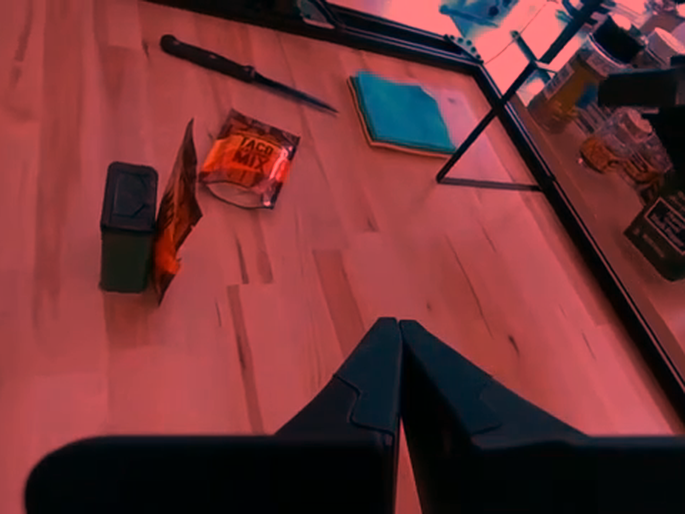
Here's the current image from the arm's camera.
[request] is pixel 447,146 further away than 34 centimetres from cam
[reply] yes
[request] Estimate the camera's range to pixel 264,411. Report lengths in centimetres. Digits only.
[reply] 34.4
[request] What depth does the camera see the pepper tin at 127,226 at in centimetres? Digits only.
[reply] 29.2
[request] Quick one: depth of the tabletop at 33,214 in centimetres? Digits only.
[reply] 35.8
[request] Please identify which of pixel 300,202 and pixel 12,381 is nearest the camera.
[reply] pixel 12,381
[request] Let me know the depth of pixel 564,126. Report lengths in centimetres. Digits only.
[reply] 45.5
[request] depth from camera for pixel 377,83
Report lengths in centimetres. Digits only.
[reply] 63.2
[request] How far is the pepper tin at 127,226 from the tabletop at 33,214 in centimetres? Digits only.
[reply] 12.4
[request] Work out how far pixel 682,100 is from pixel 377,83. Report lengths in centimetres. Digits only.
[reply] 43.1
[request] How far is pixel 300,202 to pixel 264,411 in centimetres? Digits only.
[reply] 21.7
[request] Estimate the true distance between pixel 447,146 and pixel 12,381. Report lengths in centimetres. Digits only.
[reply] 52.4
